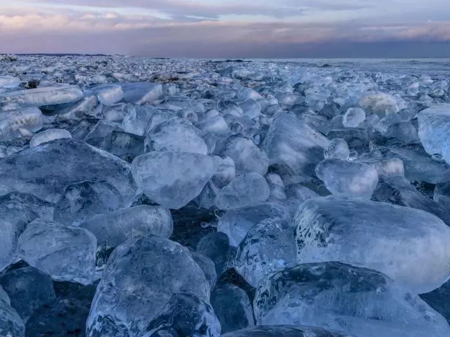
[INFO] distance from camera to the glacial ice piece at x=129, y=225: 64.9 in
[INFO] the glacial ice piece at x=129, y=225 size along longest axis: 9.8 in
